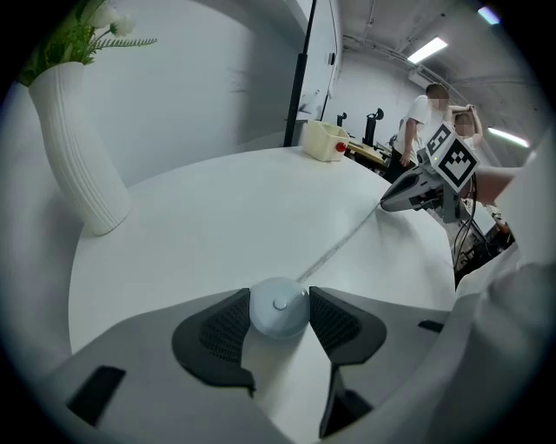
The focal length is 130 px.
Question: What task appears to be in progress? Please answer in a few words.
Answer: Pulling out a measuring tape

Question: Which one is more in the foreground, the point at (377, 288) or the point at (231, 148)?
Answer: point at (377, 288)

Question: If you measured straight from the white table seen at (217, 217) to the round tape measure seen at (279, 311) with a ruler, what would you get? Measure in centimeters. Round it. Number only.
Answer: 14

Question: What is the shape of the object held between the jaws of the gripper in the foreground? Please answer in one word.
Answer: Round

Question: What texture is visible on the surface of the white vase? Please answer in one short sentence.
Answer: The vase has ridges running along its length.

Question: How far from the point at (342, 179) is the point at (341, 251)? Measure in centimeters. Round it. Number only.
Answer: 22

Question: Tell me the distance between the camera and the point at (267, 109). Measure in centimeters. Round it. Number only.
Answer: 75

